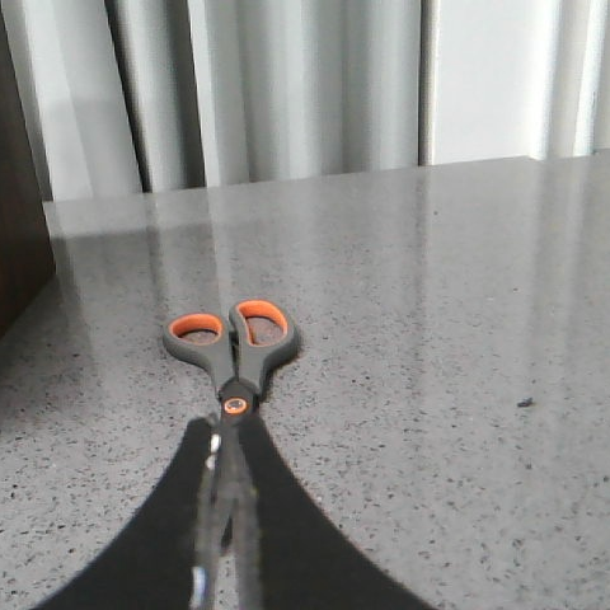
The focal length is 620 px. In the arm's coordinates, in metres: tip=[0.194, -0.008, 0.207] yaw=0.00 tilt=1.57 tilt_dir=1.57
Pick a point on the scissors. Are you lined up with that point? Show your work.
Scissors: pixel (234, 366)
Where the gripper would land if it went straight down: below the image
Gap right in the image ≈ -0.002 m
Gap up in the image ≈ 0.195 m
Image right, in the arm's axes = (cos(yaw), sin(yaw)) = (cos(0.00), sin(0.00)) = (1.000, 0.000)
Image up, in the arm's axes = (-sin(yaw), cos(yaw)) = (0.000, 1.000)
Move = gap right * image right + gap up * image up = -0.002 * (1.000, 0.000) + 0.195 * (0.000, 1.000) = (-0.002, 0.195) m
Target = tip + move = (0.194, -0.008) + (-0.002, 0.195) = (0.192, 0.187) m
Length of the move = sqrt((-0.002)^2 + 0.195^2) = 0.195 m
Lined up (within 0.02 m)? 0.195 >= 0.02, so no
